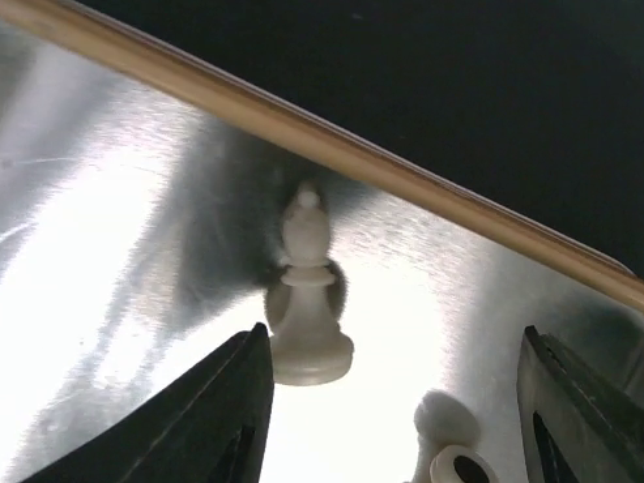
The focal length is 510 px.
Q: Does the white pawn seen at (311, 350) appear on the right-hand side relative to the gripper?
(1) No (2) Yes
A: (1) No
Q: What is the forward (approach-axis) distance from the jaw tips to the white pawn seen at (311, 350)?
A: 0.4 in
